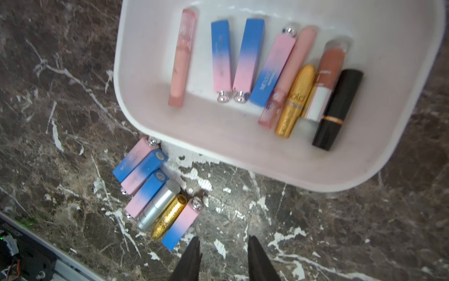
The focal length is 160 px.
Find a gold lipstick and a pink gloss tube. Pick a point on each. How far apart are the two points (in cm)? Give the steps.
Gold lipstick: at (300, 90), depth ≈ 16.4 cm
Pink gloss tube: at (307, 34), depth ≈ 16.1 cm
Offset in the image plane ≈ 5.3 cm
Depth offset = 16.4 - 16.1 = 0.3 cm
Straight-line distance = √(offset in the image plane² + depth offset²) = √(5.3² + 0.3²) = 5.3 cm
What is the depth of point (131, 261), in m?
0.259
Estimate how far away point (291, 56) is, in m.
0.165
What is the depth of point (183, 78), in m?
0.193
